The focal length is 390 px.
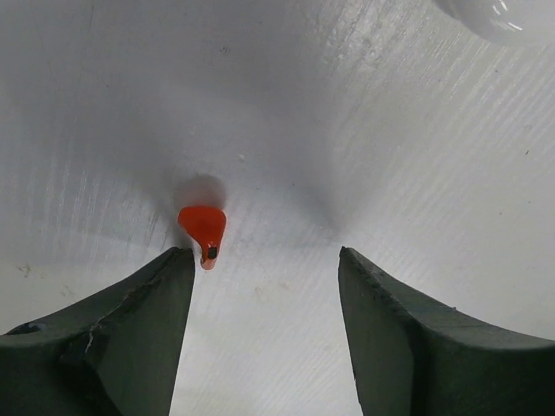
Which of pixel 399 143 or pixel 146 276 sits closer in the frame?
pixel 146 276

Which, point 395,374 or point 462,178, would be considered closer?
point 395,374

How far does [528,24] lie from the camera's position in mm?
97

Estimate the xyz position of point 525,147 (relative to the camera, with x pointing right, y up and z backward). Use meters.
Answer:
(0.087, 0.021, -0.139)

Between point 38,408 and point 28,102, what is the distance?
3.40 inches

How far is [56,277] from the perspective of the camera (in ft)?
0.500

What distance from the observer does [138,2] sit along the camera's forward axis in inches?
3.74

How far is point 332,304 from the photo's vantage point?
185mm

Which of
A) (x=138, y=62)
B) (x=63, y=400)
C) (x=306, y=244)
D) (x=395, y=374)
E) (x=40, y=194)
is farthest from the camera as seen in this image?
(x=306, y=244)

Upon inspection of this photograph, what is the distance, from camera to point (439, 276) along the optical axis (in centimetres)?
18.1

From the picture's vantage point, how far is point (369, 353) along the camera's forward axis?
100mm

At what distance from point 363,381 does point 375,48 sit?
0.092 meters

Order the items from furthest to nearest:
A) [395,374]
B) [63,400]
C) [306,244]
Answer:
[306,244]
[395,374]
[63,400]

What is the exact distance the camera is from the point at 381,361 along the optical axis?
9.0 centimetres

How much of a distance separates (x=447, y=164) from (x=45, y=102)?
0.130 meters

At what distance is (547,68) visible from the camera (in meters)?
0.121

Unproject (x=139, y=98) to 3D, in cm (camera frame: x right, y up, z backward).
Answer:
(-4.0, 3.1, -11.0)

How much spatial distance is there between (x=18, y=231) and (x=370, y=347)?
124mm

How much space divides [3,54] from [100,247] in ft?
0.237

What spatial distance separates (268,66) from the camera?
0.359 ft

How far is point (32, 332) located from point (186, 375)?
0.533ft

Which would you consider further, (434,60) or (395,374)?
(434,60)

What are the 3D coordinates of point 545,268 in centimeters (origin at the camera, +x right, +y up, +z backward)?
(12.5, -2.8, -18.6)
